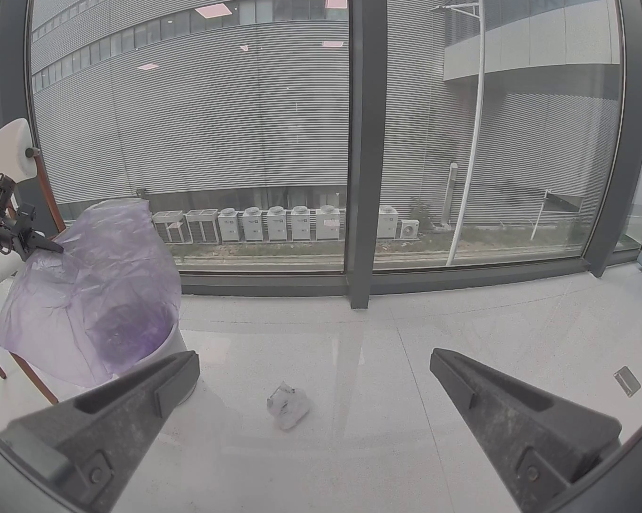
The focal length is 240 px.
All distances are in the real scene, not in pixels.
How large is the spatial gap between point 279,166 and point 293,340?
0.579 metres

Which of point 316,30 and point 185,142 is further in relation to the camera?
point 185,142

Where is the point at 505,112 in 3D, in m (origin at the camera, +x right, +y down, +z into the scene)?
(0.698, -0.523, 0.693)

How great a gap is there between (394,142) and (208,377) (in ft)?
3.093

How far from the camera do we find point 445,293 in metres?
0.966

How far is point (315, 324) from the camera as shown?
33.14 inches

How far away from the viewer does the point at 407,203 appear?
2.847ft

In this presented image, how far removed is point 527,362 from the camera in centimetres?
63.1

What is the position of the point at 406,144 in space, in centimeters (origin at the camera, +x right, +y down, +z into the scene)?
(29.2, -37.5, 75.8)

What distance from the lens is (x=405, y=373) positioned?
665mm

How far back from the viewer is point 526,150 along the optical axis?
766mm

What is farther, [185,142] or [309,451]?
[185,142]

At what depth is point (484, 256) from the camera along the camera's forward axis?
39.97 inches

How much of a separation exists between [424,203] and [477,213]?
259mm

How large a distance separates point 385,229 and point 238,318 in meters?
0.639

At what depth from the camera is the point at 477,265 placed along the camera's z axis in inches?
40.58

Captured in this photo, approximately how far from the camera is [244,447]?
48.9 centimetres

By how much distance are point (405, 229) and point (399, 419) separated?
0.651 metres

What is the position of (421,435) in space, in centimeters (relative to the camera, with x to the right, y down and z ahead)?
(24.6, 44.2, 50.8)

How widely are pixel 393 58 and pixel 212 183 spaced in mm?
737

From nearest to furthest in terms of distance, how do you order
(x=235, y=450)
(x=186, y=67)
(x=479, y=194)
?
(x=235, y=450) → (x=186, y=67) → (x=479, y=194)

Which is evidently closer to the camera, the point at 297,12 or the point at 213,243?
the point at 297,12

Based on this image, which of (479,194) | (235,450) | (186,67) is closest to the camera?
(235,450)
